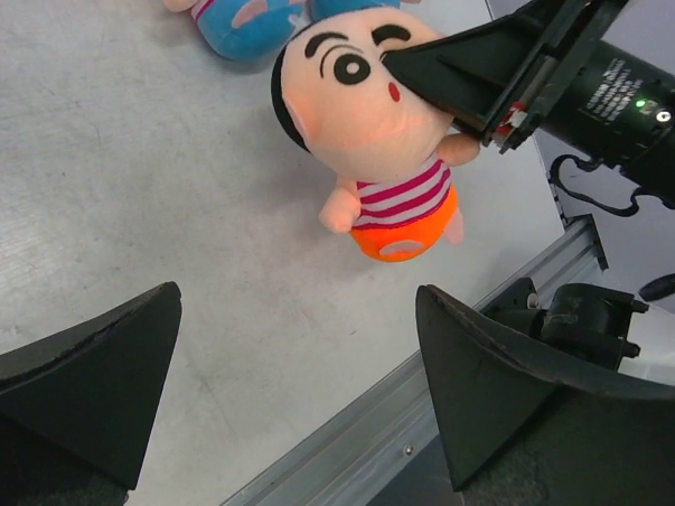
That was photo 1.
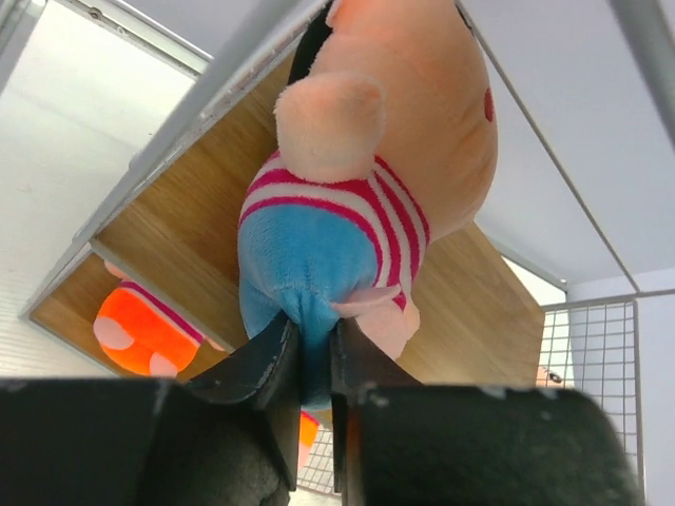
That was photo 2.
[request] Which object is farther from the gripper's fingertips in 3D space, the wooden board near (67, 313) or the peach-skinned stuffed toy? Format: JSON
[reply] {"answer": "wooden board"}
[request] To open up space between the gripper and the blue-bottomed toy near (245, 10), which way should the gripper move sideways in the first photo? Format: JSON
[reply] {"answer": "right"}
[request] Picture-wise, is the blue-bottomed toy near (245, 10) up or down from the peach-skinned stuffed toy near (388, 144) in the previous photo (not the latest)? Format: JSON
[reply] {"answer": "up"}
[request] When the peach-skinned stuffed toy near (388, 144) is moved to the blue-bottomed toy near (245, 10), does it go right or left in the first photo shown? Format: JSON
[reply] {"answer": "left"}
